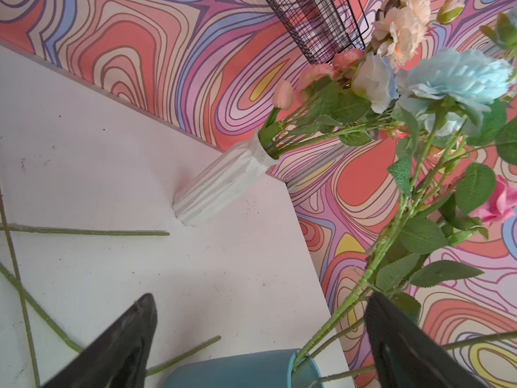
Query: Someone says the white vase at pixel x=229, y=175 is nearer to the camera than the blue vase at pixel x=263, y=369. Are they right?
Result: no
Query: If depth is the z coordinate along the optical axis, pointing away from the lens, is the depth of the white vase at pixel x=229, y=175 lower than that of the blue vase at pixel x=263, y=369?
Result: no
